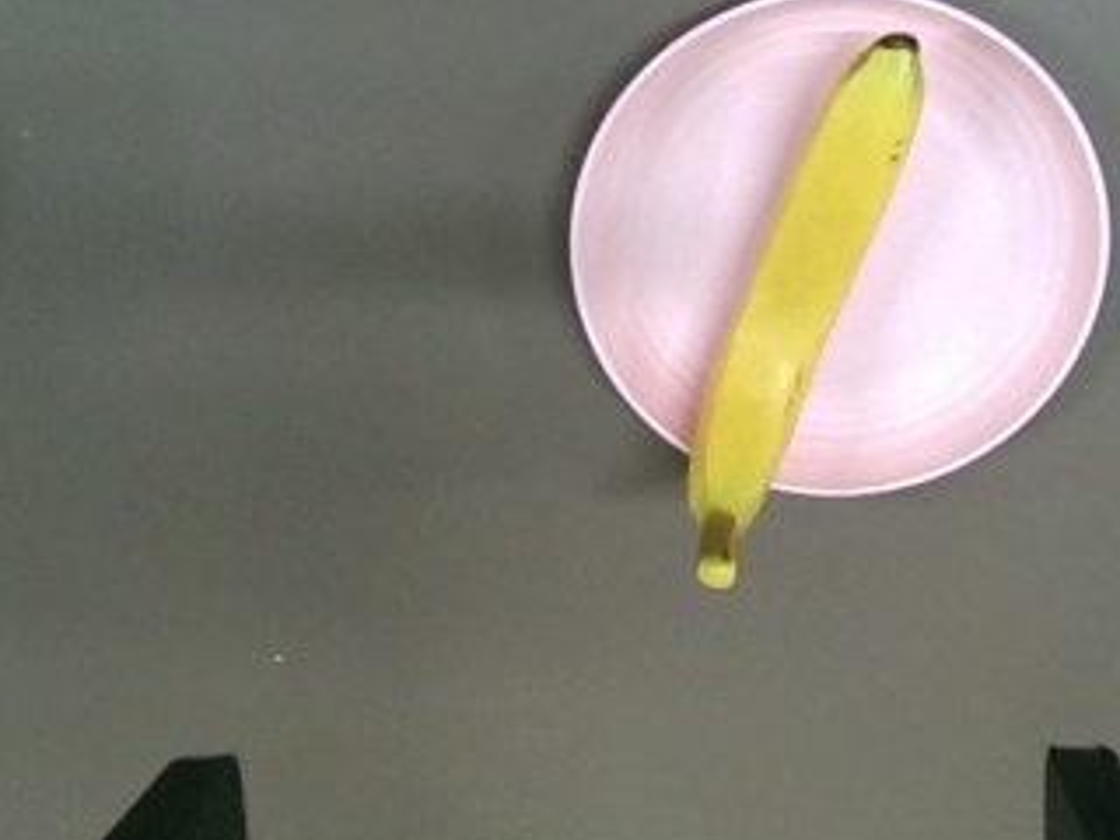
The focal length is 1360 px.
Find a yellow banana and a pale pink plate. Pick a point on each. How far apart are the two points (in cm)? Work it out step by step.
Yellow banana: pixel (796, 295), depth ≈ 49.4 cm
Pale pink plate: pixel (992, 239), depth ≈ 51.2 cm
Difference across the image ≈ 7.8 cm
Depth difference = 51.2 − 49.4 = 1.8 cm
Distance = √(difference across the image² + depth difference²) = √(7.8² + 1.8²) = 8.0 cm
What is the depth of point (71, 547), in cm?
57.7
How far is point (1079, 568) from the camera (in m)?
0.57
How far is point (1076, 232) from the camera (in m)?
0.50
